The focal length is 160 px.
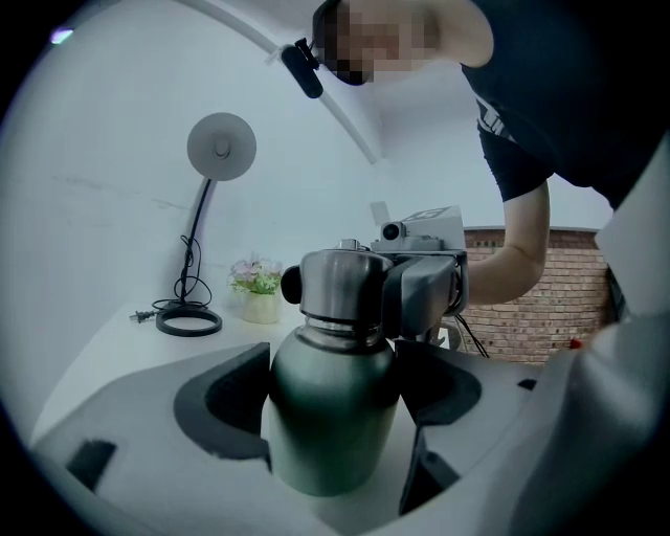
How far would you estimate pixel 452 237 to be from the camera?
129 millimetres

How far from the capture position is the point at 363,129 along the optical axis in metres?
1.136

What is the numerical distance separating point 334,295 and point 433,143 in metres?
1.936

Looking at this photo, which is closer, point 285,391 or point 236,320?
point 285,391

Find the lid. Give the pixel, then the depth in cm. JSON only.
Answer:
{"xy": [340, 283], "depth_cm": 6.5}

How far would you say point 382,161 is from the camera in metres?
1.428

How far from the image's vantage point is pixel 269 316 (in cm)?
38.6

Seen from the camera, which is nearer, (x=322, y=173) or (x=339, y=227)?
(x=322, y=173)

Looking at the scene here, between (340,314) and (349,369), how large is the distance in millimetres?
28

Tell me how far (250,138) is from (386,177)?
59.36 inches

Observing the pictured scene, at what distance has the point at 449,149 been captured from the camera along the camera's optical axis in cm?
109.6

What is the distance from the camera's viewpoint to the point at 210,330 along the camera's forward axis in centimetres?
25.2

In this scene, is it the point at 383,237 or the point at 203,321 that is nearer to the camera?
the point at 383,237

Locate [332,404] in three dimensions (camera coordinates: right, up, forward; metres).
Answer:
(-0.001, -0.068, 0.064)

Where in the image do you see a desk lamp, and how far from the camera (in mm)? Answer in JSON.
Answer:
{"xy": [215, 157], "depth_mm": 237}

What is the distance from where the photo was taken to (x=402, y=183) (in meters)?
1.331

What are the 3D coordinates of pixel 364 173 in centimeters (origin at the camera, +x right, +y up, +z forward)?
(26.5, 84.4, 127.0)

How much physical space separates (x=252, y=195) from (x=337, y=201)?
1.837 ft

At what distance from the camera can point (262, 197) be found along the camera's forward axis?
55.5 cm

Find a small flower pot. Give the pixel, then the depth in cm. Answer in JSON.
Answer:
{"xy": [260, 292], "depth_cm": 36.8}
